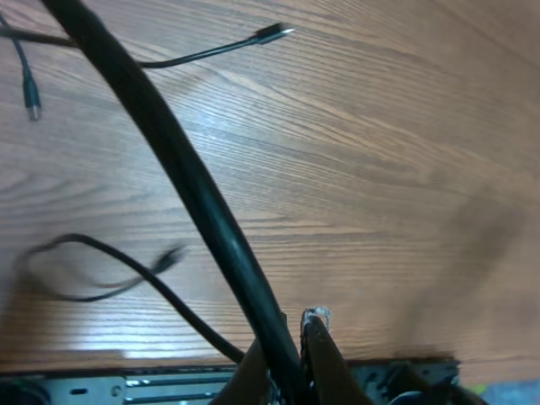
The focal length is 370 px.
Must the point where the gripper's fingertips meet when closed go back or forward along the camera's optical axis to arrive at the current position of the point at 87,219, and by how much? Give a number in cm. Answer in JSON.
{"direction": "forward", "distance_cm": 31.6}

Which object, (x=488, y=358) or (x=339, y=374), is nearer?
(x=339, y=374)

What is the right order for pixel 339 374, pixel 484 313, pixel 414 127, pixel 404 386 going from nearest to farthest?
pixel 339 374
pixel 404 386
pixel 414 127
pixel 484 313

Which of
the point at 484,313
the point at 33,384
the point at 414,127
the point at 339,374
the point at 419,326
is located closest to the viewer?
the point at 339,374

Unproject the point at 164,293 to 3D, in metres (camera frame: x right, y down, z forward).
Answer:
(-0.125, 0.108, 0.448)

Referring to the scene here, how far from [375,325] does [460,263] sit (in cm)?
20.5

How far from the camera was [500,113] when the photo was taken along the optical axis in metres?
0.636

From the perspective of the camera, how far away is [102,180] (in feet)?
1.354

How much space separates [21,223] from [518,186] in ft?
2.594

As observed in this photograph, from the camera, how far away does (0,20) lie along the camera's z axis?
36.9 centimetres

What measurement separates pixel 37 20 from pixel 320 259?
424mm

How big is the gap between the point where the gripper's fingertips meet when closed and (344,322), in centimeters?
49.0

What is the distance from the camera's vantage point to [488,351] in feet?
2.237

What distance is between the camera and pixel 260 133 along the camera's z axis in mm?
473

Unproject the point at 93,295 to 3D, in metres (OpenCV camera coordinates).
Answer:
(-0.194, 0.103, 0.420)

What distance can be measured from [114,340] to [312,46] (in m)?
0.440

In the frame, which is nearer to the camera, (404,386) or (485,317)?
(404,386)

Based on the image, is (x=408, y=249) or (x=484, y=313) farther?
(x=484, y=313)

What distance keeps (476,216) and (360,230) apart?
0.257 metres

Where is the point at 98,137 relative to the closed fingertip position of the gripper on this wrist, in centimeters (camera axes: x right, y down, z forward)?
(-19.0, -10.4, 31.3)

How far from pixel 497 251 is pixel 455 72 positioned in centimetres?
34.8

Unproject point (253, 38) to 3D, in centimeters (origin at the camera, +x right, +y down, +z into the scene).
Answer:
(-2.0, -20.5, 45.9)

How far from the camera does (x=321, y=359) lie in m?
0.067

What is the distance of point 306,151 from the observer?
1.637ft

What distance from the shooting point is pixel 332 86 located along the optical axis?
0.505 metres

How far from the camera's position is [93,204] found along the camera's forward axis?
41.2 centimetres

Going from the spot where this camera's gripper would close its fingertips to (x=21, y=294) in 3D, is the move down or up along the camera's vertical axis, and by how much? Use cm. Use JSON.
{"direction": "down", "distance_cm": 6.1}
